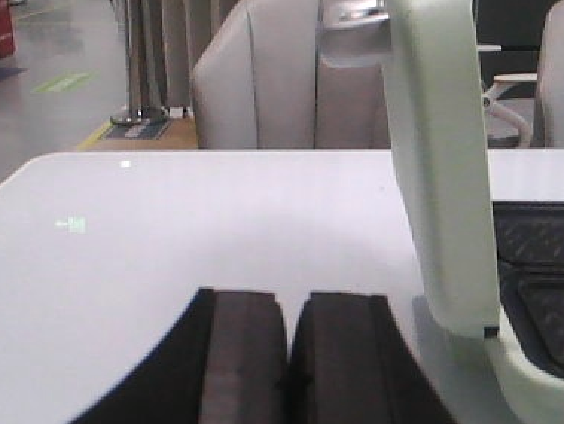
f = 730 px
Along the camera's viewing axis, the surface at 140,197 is 0.78 metres out.
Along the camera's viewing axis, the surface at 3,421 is 0.43 metres out.
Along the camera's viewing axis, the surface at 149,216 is 0.73 metres out.
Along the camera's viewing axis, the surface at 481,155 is 0.32 metres out.
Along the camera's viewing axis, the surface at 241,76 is 1.43 metres out.
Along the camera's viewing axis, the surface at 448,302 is 0.35 metres out.
